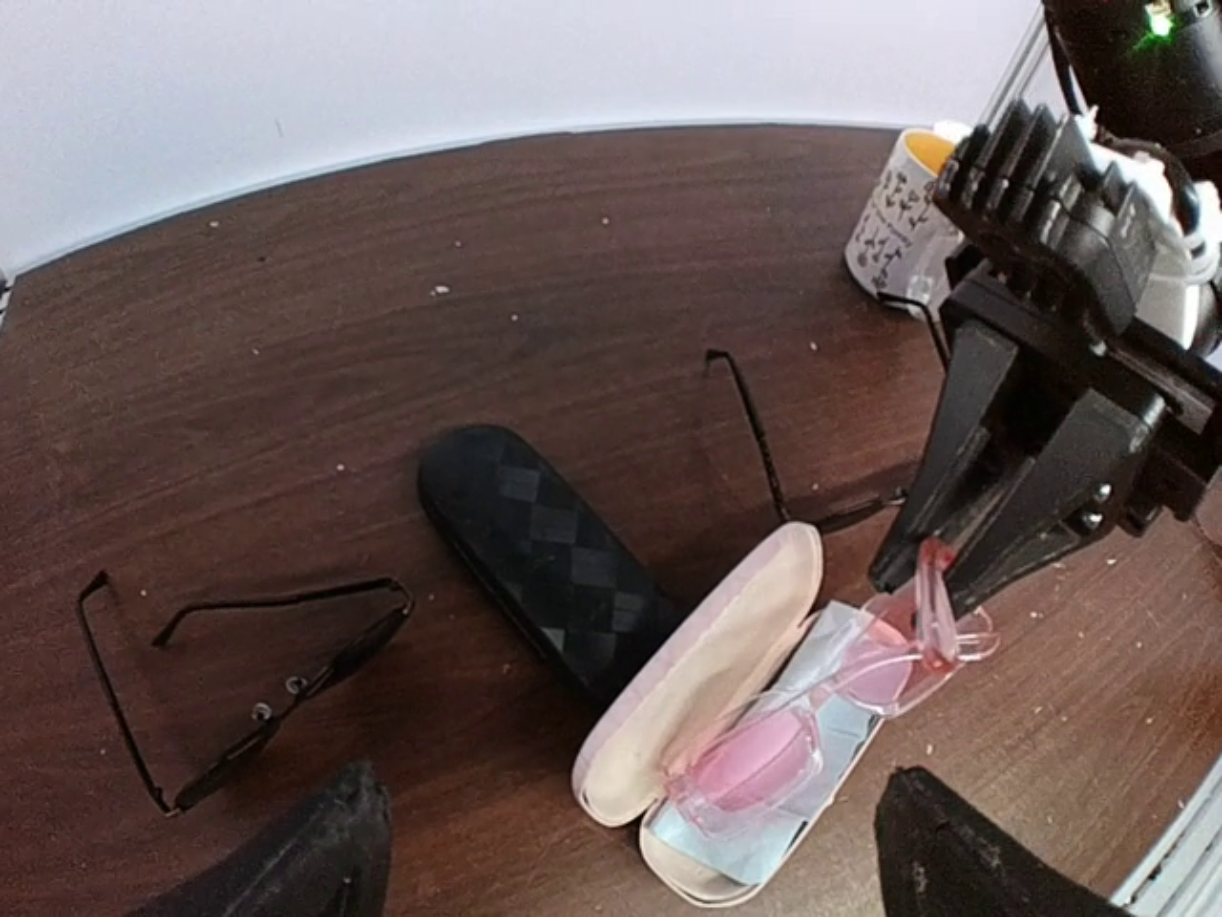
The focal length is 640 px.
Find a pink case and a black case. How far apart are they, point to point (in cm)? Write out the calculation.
Pink case: pixel (736, 640), depth ≈ 27.8 cm
Black case: pixel (566, 581), depth ≈ 27.3 cm
Difference in the image plane ≈ 8.0 cm
Depth difference = 27.8 − 27.3 = 0.5 cm
Total distance = √(difference in the image plane² + depth difference²) = √(8.0² + 0.5²) = 8.0 cm
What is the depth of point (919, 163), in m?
0.36
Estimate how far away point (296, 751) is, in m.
0.25
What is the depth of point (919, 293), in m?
0.42
